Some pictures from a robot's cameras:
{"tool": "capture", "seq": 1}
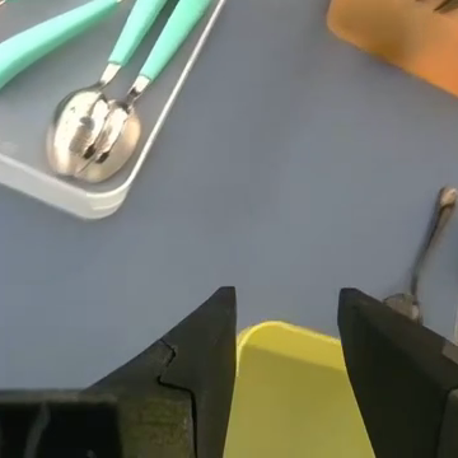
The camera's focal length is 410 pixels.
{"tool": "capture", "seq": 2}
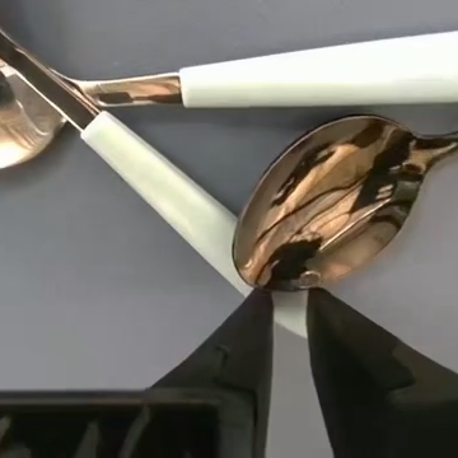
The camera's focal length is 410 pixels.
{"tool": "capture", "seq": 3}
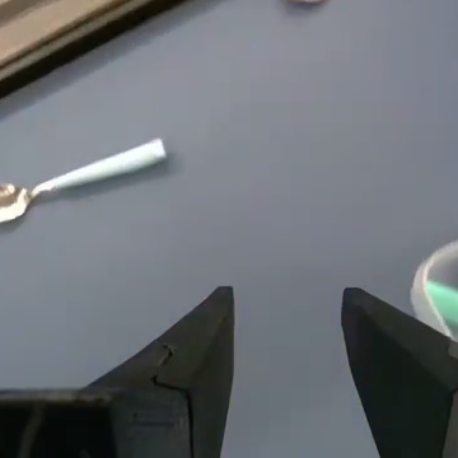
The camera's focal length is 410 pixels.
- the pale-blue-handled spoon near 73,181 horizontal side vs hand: Left
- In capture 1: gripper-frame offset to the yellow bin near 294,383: 2 centimeters right / 13 centimeters down / 12 centimeters forward
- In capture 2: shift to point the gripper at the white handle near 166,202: 3 centimeters left / 3 centimeters up
